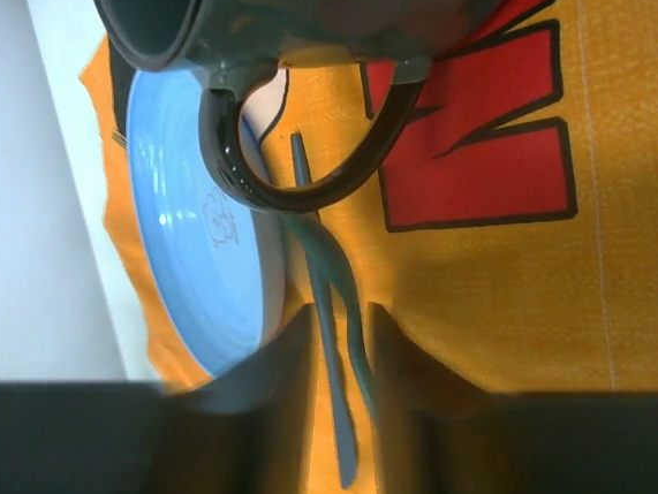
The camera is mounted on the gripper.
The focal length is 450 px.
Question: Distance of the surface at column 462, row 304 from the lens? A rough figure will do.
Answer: I'd say 144 mm.

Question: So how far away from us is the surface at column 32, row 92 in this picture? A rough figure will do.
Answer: About 766 mm from the camera.

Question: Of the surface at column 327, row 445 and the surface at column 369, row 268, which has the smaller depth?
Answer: The surface at column 369, row 268, by the look of it.

